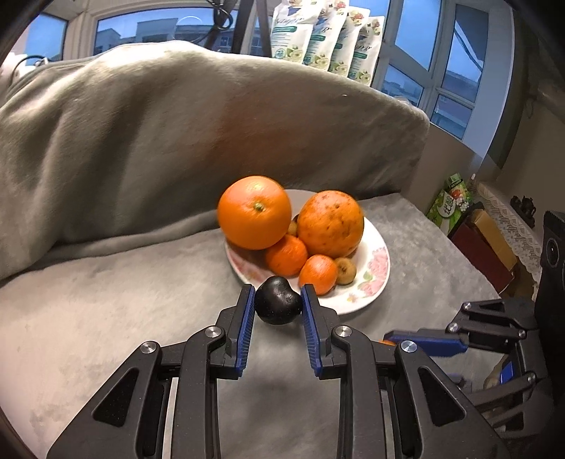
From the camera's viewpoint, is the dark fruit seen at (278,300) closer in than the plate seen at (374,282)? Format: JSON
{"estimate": true}
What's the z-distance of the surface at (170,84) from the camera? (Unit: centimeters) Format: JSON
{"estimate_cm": 13.6}
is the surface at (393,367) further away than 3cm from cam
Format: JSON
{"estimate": true}
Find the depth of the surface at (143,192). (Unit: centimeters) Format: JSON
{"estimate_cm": 18.8}
